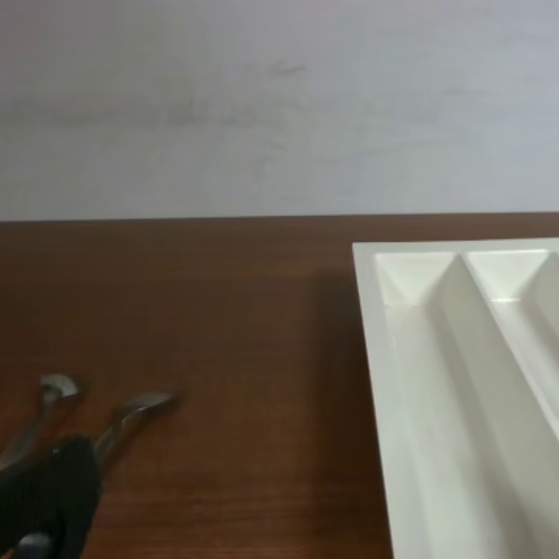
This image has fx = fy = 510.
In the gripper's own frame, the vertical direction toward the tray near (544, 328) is down.
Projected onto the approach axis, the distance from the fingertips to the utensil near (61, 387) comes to 21 centimeters.
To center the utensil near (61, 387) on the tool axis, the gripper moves 20 centimeters left and 15 centimeters down.
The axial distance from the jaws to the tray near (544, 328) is 29 centimeters.
